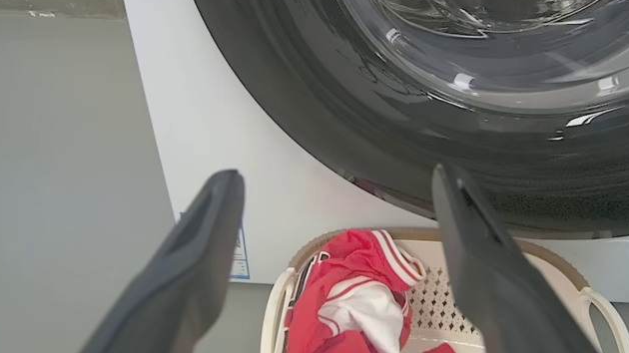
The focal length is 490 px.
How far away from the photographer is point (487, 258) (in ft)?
0.271

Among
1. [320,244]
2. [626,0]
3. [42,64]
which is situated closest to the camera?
[626,0]

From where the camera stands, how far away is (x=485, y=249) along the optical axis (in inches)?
3.32

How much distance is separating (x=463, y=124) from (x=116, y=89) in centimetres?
73.2

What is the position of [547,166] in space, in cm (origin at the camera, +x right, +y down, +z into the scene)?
(18.1, -0.7, 38.3)

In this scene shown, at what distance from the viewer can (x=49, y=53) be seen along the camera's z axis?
102.3 centimetres

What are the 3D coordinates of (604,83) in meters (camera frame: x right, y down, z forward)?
(0.226, -0.071, 0.369)

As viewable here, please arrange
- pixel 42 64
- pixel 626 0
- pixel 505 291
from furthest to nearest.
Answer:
pixel 42 64, pixel 626 0, pixel 505 291

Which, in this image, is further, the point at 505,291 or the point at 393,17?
the point at 393,17

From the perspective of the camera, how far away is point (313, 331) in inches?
16.78

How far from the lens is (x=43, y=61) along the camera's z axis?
99.9 cm

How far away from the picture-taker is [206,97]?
429 mm

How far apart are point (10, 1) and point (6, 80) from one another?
0.307 m

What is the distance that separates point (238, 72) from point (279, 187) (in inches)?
5.92

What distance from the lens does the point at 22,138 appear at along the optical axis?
2.717 feet

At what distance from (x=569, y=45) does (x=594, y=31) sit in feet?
0.071

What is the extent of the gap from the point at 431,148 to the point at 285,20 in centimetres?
15.2

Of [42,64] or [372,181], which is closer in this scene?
[372,181]

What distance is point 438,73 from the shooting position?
383 millimetres

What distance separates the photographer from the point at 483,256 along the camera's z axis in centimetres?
8.3

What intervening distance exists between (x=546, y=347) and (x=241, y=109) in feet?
1.256

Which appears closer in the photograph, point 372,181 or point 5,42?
point 372,181

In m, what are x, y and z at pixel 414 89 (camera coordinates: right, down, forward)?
(0.077, -0.067, 0.380)
